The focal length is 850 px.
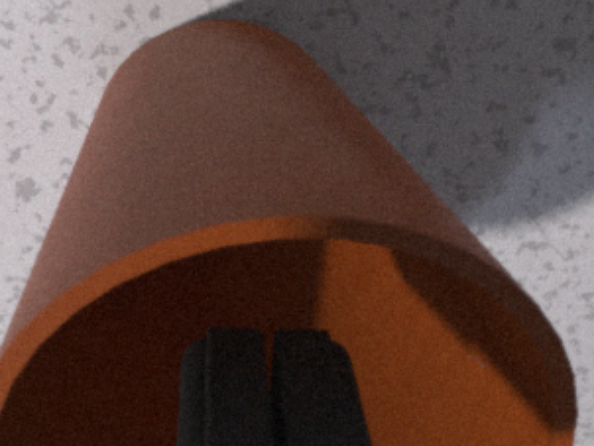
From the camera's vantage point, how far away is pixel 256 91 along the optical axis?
0.137 meters

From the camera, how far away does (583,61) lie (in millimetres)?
205

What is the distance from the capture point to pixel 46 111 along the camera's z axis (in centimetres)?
18.9

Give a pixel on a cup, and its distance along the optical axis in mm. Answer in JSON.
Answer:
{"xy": [111, 374], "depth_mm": 160}

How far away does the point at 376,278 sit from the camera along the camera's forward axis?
6.84 inches

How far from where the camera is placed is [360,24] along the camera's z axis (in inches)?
7.50

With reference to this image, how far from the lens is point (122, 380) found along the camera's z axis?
0.530ft

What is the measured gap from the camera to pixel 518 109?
0.209 metres
